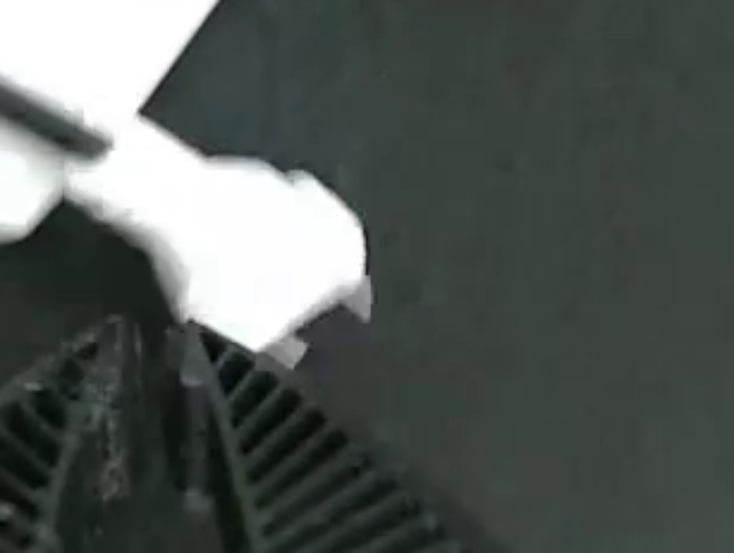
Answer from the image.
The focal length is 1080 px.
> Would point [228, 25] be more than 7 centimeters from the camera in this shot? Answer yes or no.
yes
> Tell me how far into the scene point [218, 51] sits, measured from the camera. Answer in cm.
14 centimeters
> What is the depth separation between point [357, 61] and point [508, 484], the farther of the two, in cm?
4 centimeters
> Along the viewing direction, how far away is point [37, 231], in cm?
13 centimeters
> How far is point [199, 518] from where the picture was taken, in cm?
15 centimeters
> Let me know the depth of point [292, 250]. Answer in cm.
13 centimeters
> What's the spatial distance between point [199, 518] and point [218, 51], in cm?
6 centimeters
